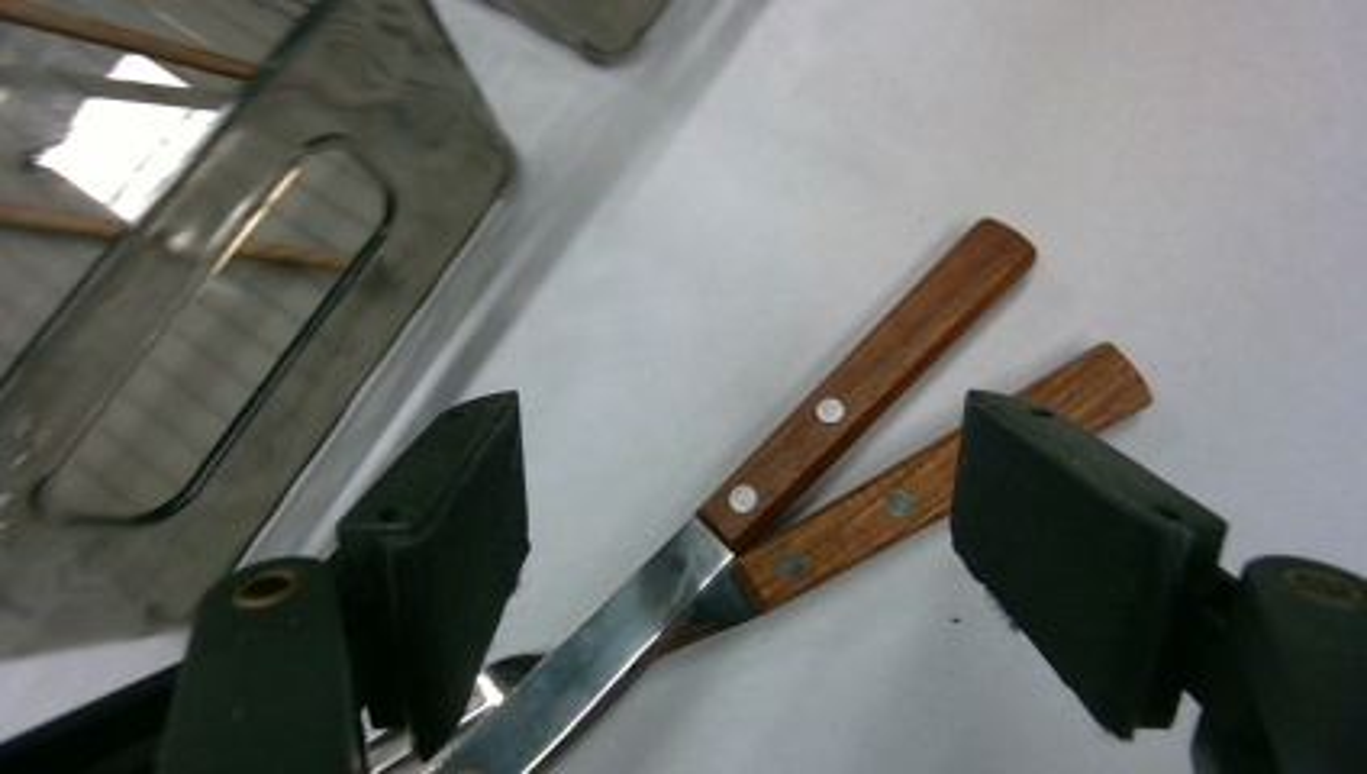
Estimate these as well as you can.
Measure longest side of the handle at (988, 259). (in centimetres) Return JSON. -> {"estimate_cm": 9.6}
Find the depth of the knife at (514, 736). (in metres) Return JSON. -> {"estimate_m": 0.149}
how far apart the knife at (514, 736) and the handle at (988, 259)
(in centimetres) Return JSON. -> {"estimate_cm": 14.8}
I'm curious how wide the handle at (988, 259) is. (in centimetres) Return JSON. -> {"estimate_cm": 1.3}
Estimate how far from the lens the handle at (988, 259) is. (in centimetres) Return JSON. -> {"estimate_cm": 15.9}
